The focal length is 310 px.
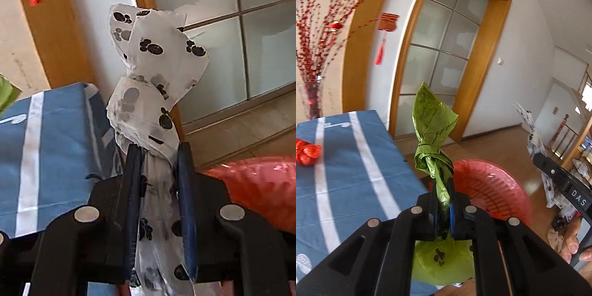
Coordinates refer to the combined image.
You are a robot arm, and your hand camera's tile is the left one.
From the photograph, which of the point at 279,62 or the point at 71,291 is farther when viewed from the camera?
the point at 279,62

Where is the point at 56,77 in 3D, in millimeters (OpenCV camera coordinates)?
(-310, -230, 1010)

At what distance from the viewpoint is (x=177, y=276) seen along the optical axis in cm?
10.6

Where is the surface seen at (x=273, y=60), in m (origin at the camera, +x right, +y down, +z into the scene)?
(0.689, -0.453, 1.564)

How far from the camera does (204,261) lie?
2.85 inches

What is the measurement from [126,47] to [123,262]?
3.75 inches

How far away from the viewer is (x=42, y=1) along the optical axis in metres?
0.85

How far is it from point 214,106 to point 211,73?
19.5 cm

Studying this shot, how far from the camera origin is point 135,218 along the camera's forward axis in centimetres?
8.8

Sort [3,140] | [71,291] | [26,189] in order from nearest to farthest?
[71,291] < [26,189] < [3,140]

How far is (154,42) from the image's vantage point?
5.28 inches

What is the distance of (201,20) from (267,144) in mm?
675

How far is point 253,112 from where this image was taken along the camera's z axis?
1.66 metres

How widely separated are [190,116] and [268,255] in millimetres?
1590

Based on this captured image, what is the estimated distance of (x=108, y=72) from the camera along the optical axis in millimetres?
1067

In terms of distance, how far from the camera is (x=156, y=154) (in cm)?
11.6

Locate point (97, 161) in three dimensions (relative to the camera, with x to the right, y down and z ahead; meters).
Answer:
(-0.073, 0.022, 0.456)

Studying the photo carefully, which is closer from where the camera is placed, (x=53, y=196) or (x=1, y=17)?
(x=53, y=196)

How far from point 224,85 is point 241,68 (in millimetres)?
131

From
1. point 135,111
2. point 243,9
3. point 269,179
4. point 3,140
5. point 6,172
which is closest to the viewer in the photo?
point 135,111

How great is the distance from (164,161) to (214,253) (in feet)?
0.16

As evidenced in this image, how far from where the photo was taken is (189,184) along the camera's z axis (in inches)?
3.80

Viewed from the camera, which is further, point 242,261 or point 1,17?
point 1,17
